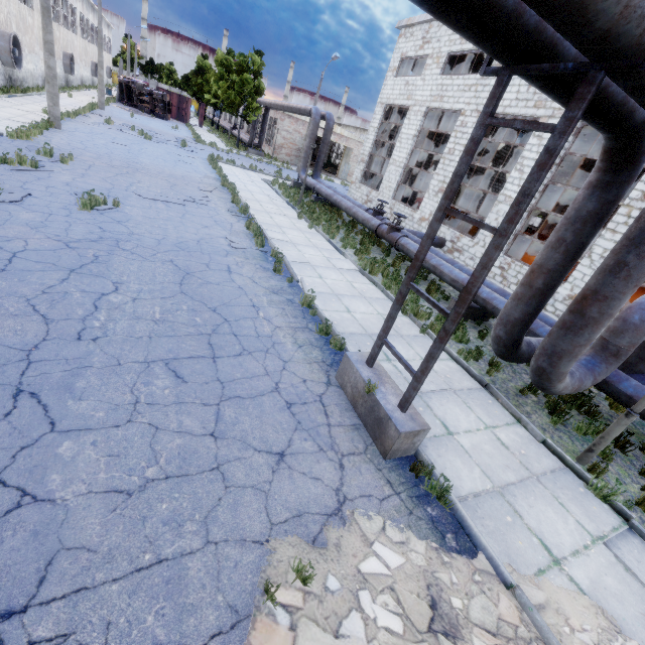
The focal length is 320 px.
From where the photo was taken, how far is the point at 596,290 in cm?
498

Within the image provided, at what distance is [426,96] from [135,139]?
1849 centimetres

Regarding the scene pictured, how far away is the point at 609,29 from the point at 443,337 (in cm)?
297

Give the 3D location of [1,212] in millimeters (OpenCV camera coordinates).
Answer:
(-7387, -2540, 7422)

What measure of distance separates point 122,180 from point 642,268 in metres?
15.3

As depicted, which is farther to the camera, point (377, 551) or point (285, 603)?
point (377, 551)

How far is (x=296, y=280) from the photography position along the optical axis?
29.9ft

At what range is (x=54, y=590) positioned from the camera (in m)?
2.52

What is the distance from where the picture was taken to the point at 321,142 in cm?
2203

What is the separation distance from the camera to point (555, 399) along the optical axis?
725cm

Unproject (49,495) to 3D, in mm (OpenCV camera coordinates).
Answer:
(-2572, 1631, 3043)

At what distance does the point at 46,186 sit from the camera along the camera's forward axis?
31.3 ft

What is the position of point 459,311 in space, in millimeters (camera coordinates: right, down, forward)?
(1656, -128, 3910)

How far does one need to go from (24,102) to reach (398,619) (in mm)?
31256

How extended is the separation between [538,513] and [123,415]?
19.2 ft

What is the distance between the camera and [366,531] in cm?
360

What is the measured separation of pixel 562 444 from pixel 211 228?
11096 mm

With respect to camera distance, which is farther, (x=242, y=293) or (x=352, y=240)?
(x=352, y=240)

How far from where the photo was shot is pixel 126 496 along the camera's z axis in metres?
3.23

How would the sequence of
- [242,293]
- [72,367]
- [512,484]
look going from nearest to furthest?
[72,367]
[512,484]
[242,293]

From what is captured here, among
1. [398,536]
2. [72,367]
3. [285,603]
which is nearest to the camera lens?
[285,603]

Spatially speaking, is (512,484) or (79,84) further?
(79,84)

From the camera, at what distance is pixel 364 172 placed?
933 inches
